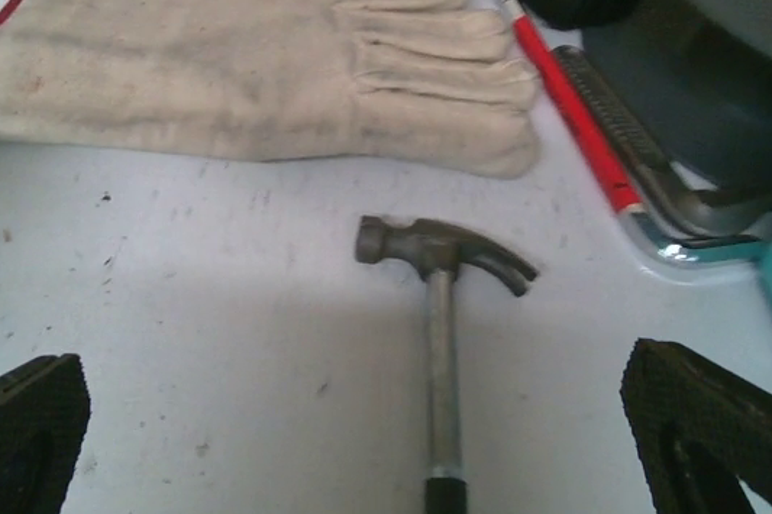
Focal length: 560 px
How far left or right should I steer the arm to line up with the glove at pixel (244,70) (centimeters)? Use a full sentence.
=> Lining my fingers up with the glove at pixel (244,70) takes a sideways move of 4.4 centimeters left.
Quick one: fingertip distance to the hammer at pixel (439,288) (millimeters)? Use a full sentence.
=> The separation between the fingertips and the hammer at pixel (439,288) measures 107 millimeters.
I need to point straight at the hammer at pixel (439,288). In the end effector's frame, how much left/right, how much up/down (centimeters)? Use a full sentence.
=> The in-plane displacement from the gripper axis to the hammer at pixel (439,288) amounts to 3.2 centimeters right and 4.9 centimeters down.
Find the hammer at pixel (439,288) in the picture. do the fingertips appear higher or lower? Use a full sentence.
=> In the picture, the fingertips appear lower than the hammer at pixel (439,288).
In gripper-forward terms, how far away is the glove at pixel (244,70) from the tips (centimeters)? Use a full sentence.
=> The fingertips would come level with the glove at pixel (244,70) after a forward move of 16.1 centimeters.
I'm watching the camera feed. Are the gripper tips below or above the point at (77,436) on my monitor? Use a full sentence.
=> The gripper tips appear above the point at (77,436) in the image.
